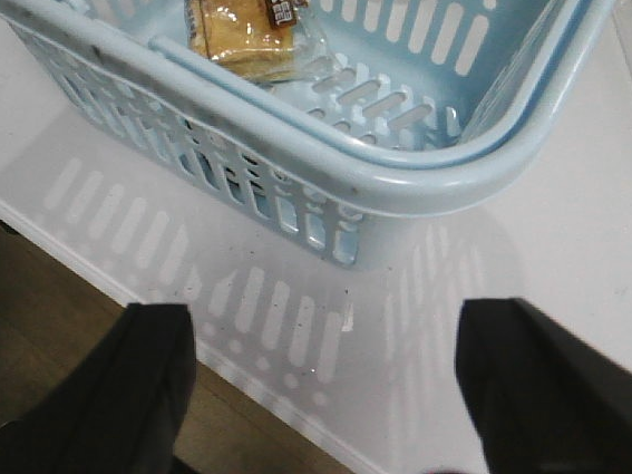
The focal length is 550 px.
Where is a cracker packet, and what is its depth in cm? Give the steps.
Location: (252, 22)
Opposite edges: (185, 16), (309, 5)
Apparent size = √((309 − 185)² + (16 − 5)²) = 124 px
Actual size ≈ 9.0 cm
Depth = focal length × actual size ÷ apparent size = 550 × 9.0 ÷ 124 = 39.9 cm
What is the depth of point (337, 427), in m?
0.32
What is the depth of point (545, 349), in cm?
9.0
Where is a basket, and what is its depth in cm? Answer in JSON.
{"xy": [459, 38], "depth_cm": 37.6}
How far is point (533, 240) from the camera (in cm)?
37.5
